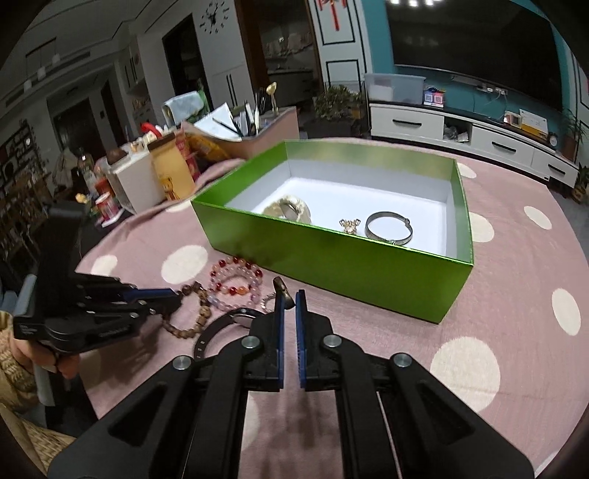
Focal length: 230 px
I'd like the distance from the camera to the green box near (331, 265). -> 7.0 in
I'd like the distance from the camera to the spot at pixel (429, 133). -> 53.1 in
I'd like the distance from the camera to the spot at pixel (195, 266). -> 10.3 in
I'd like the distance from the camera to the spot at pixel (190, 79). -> 116.4 in
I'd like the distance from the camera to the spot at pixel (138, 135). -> 129.8 in
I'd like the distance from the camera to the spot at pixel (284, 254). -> 8.0 in
